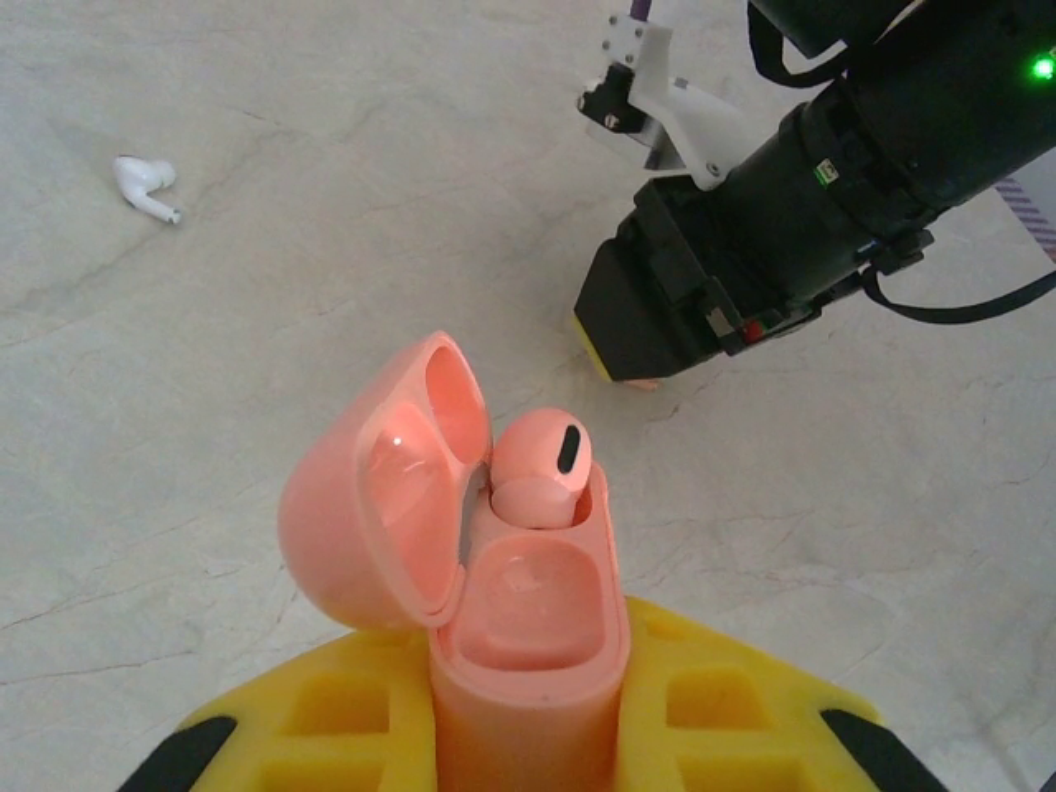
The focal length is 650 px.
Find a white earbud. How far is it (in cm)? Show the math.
Location: (146, 185)
Endpoints: (123, 193), (170, 186)
Span in pixels = sqrt((170 - 123)^2 + (193 - 186)^2) = 48 px
True span ≈ 1.9 cm
Depth = focal length * true span / span in pixels = 650 * 1.9 / 48 = 25.7 cm
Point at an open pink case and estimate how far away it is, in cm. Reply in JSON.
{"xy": [528, 644], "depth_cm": 6.6}
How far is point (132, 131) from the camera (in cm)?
28.9
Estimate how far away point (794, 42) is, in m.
0.19
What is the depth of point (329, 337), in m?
0.28
